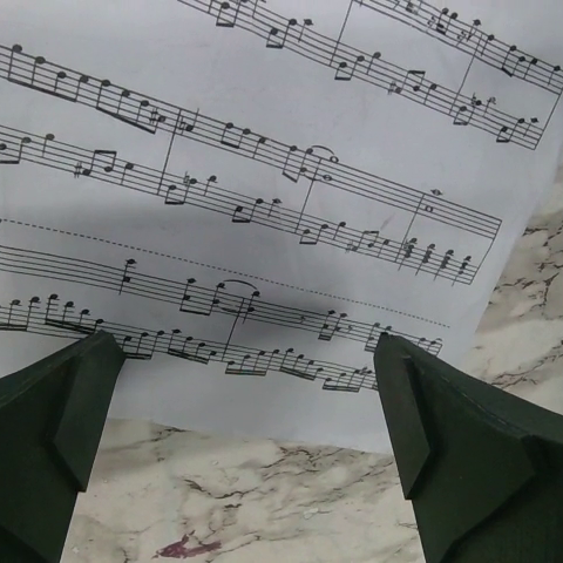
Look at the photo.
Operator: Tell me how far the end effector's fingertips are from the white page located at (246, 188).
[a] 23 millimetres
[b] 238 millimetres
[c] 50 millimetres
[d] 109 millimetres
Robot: [c]
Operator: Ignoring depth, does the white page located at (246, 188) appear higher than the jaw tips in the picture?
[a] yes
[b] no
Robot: [a]
